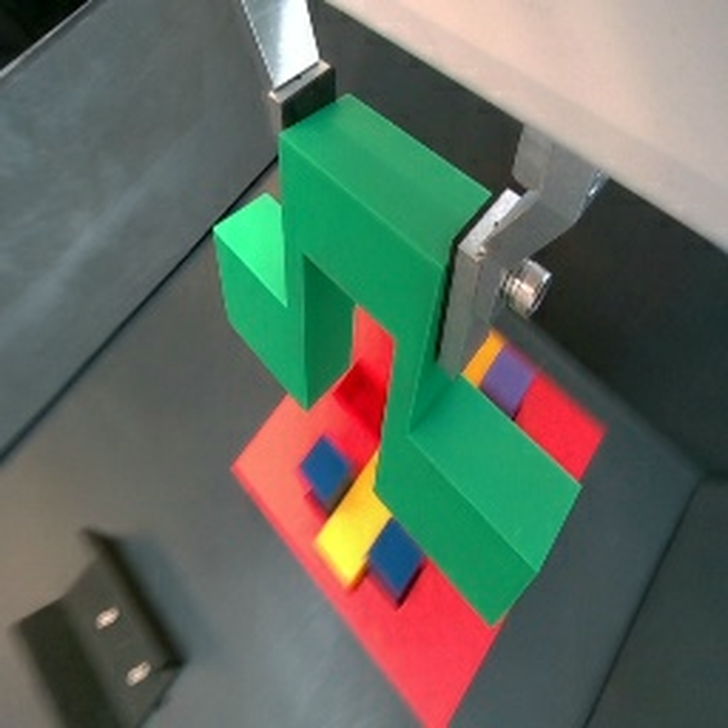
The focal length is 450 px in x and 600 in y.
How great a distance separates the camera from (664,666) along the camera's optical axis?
1.110 feet

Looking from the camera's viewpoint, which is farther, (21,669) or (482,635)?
(21,669)

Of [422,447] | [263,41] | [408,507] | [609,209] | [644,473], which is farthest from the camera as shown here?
[644,473]

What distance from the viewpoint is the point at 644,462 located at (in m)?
0.418

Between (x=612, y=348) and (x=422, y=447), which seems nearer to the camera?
(x=422, y=447)

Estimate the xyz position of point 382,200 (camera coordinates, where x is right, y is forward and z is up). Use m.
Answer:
(0.007, 0.124, 0.034)

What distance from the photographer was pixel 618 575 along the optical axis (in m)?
0.389

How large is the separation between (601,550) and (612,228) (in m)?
0.213

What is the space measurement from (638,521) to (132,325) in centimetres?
54.8

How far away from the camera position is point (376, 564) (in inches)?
12.01

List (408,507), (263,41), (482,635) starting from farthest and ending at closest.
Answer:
(482,635)
(408,507)
(263,41)

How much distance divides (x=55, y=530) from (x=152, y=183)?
298mm

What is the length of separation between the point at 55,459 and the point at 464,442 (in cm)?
47.6

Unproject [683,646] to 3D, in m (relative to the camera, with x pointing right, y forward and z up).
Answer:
(0.252, 0.338, -0.164)

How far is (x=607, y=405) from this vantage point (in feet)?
1.440

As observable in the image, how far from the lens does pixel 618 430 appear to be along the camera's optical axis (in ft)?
1.411

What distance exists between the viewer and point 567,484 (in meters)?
0.149

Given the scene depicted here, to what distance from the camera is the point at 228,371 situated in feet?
1.587

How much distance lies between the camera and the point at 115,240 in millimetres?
497

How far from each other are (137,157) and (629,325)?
0.525 meters

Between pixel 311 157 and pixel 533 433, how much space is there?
31.3cm

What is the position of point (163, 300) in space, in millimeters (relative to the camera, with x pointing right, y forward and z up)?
(-226, 520, 56)

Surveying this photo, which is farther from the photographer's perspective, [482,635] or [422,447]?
[482,635]
